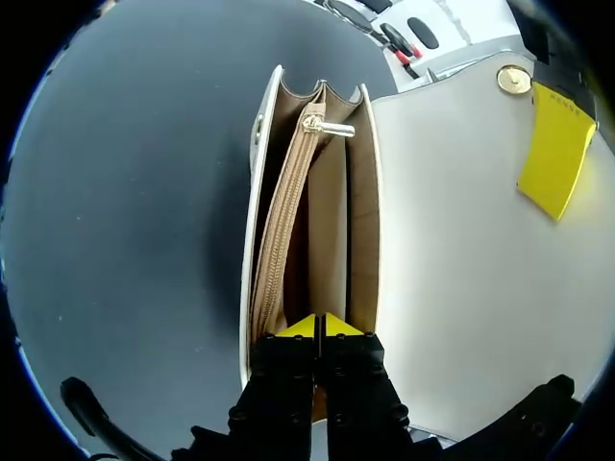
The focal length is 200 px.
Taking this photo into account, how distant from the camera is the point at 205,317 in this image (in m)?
0.151

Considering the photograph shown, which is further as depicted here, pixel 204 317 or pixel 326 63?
pixel 326 63

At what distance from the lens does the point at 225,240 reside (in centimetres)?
16.6

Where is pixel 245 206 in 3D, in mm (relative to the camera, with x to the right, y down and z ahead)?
(-67, -30, 178)

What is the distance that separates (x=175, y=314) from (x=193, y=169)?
0.419 ft

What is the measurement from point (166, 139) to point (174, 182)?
0.045m

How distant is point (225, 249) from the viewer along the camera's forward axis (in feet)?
0.543

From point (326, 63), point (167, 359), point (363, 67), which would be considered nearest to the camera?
point (167, 359)

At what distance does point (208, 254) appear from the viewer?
15.6cm

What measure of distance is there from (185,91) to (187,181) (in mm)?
103

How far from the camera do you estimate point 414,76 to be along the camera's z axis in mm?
2285

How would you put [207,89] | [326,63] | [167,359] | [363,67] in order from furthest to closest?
[363,67]
[326,63]
[207,89]
[167,359]

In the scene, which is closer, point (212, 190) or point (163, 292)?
point (163, 292)

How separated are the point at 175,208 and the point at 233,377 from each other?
17.1 centimetres

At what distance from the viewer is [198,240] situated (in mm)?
151

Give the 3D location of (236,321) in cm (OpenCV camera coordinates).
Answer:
(-7.6, 7.7, 16.8)

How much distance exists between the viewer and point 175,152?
136mm

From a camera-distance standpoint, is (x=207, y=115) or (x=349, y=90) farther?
(x=349, y=90)

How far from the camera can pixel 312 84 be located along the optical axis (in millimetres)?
226

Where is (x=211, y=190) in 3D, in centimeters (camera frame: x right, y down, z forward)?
(-9.4, -4.2, 15.9)

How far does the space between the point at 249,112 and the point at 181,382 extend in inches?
11.16

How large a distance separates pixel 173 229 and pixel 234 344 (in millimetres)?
119

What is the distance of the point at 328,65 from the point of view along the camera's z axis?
0.805ft
